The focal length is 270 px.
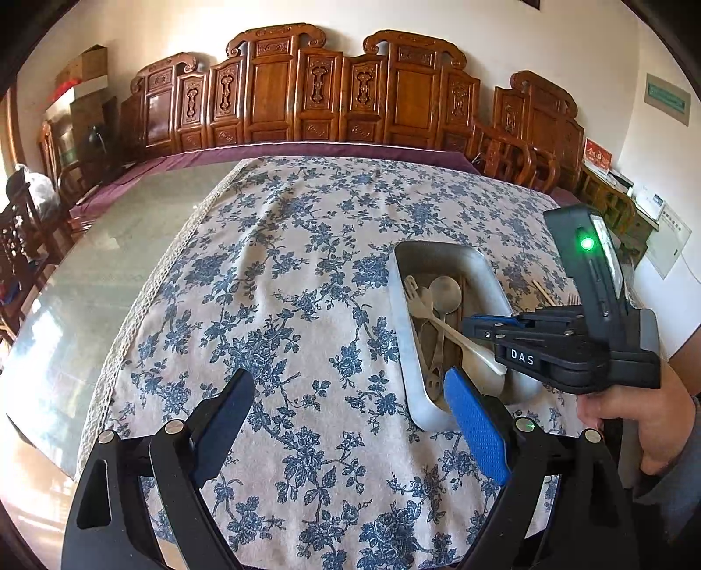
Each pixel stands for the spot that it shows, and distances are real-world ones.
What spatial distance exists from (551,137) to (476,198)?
4.064 feet

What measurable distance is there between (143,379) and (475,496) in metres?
0.351

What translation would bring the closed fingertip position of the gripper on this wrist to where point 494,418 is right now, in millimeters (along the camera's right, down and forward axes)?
(50, 7, -54)

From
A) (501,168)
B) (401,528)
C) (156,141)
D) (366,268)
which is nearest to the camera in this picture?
(401,528)

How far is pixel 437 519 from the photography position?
0.159 m

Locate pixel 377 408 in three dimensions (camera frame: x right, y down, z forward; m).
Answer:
(0.024, 0.100, 0.228)

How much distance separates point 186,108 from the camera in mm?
1006

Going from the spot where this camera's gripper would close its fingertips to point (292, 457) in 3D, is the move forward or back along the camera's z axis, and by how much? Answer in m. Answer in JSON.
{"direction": "forward", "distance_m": 0.066}

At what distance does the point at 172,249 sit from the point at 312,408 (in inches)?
13.51

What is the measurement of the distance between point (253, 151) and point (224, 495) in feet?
4.122

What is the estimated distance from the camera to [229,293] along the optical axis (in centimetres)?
30.9

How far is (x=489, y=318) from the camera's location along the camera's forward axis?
21.9 centimetres

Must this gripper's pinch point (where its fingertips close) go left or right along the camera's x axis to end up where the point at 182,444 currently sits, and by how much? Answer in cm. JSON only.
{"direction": "left", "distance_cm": 5.3}

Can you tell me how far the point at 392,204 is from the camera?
490 mm

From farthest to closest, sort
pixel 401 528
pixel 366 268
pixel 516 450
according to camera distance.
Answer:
pixel 366 268 > pixel 401 528 > pixel 516 450

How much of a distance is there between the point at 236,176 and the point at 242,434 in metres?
0.565

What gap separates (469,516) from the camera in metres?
0.159

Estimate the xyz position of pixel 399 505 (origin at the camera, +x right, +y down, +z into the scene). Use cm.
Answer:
(4.1, 17.0, 17.1)

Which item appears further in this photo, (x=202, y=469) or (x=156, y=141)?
(x=156, y=141)

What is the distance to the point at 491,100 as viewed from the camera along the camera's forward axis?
101.5 centimetres

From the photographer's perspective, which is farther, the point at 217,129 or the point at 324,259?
the point at 217,129

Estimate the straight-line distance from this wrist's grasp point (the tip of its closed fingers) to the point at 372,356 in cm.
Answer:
14.1

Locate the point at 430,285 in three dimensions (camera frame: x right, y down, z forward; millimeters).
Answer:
(101, -16, 325)

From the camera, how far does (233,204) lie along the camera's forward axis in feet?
1.531

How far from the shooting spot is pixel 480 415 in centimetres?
8.2

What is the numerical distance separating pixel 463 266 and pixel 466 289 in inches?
1.24

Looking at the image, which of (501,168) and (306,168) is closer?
(306,168)
